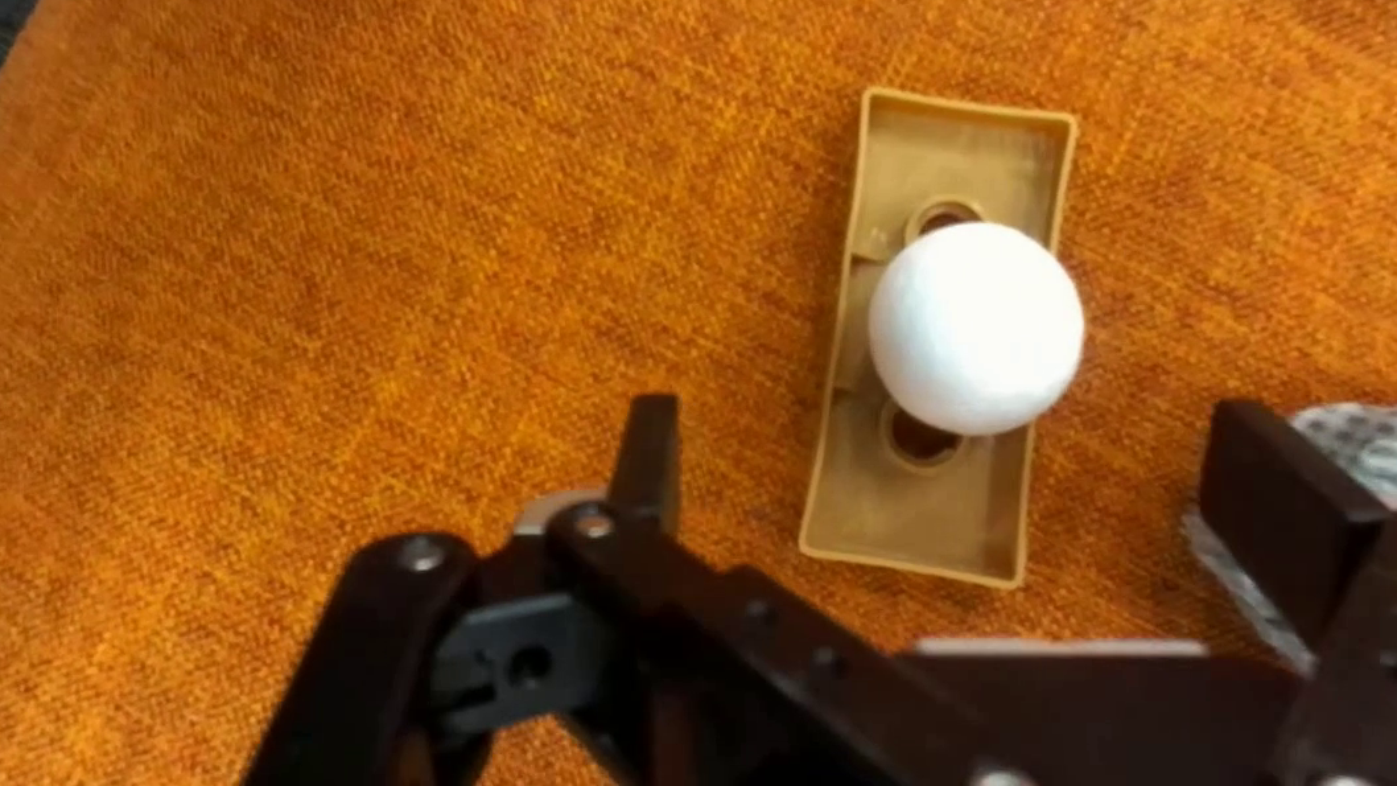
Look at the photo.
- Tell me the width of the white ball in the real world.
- 0.035 meters.
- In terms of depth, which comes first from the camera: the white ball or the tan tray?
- The white ball.
